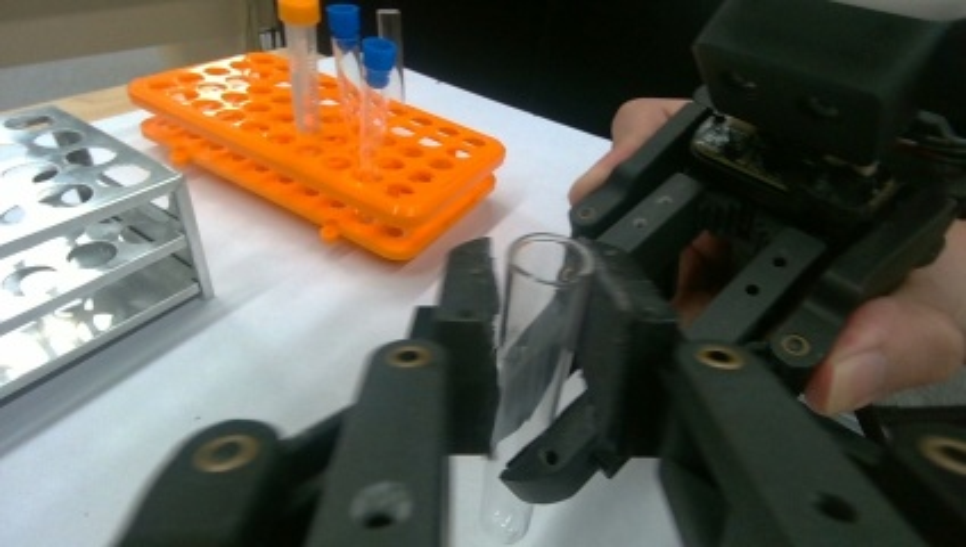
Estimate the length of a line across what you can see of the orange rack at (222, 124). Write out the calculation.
Physical size ≈ 24.6 cm
Edges: (130, 82), (464, 209)
Size in the image = √((464 - 130)² + (209 - 82)²) = 357 px
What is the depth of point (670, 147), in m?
0.15
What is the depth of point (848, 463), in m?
0.05
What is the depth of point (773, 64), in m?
0.11
